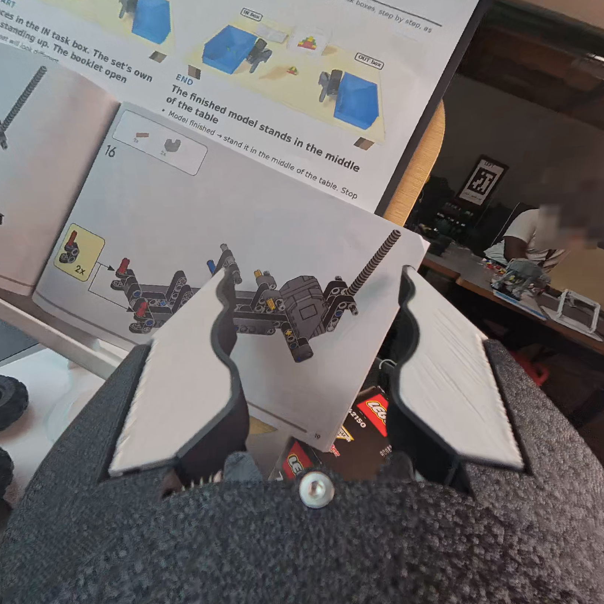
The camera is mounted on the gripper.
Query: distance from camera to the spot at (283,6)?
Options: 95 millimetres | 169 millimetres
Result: 169 millimetres
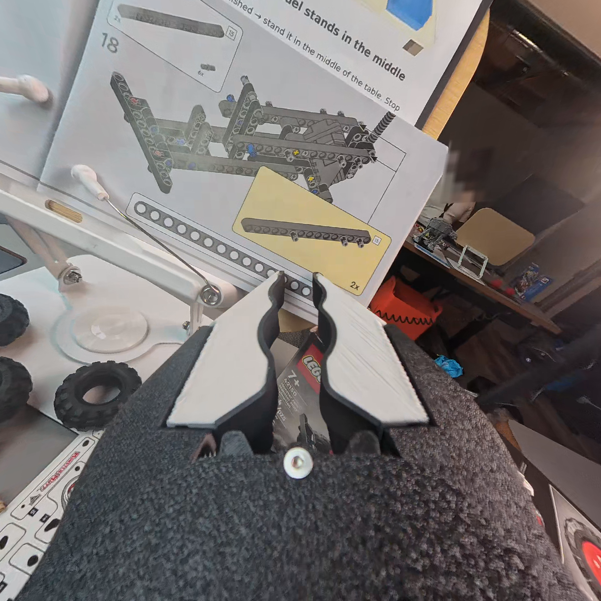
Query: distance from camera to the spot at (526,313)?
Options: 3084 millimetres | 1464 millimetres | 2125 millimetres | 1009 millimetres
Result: 1464 millimetres
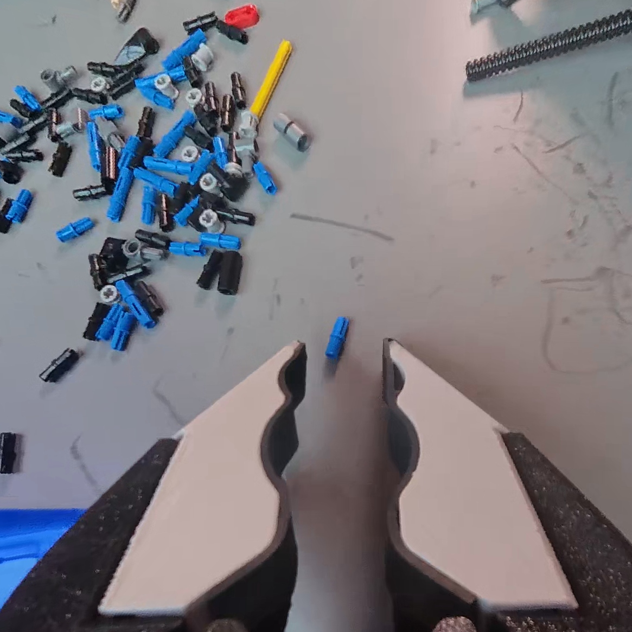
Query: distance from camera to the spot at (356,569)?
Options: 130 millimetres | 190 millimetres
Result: 130 millimetres
